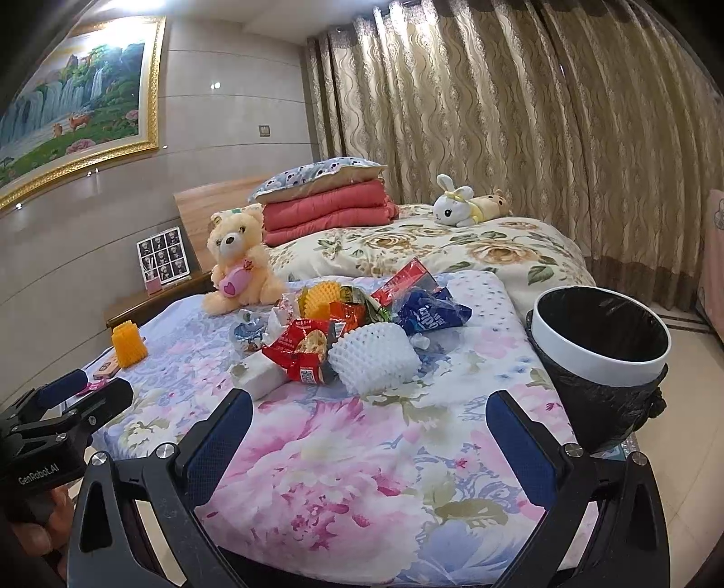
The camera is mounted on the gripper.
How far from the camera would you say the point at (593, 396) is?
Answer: 0.19 m
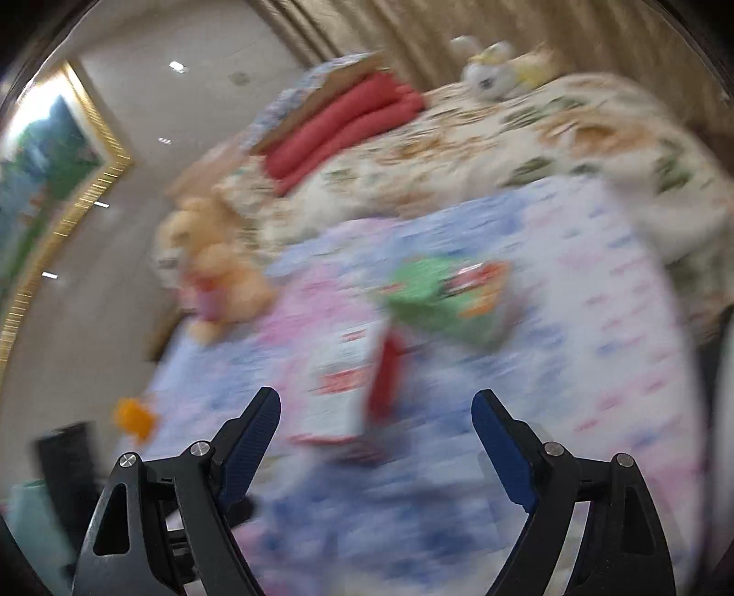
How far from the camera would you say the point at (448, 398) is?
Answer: 0.15 m
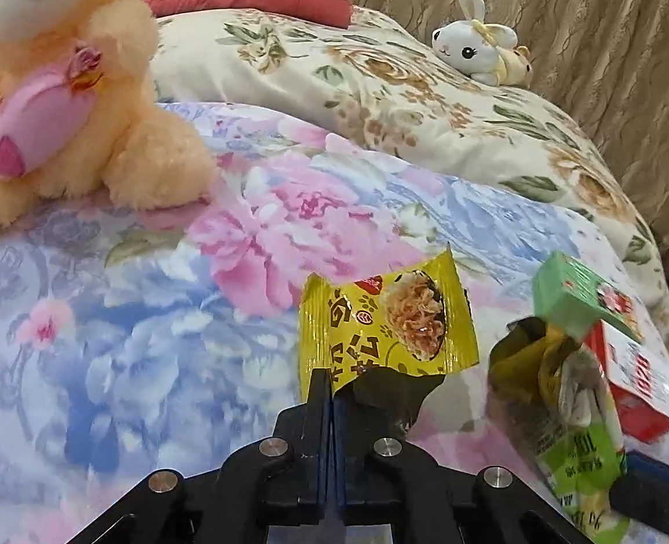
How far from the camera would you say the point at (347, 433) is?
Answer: 0.08 m
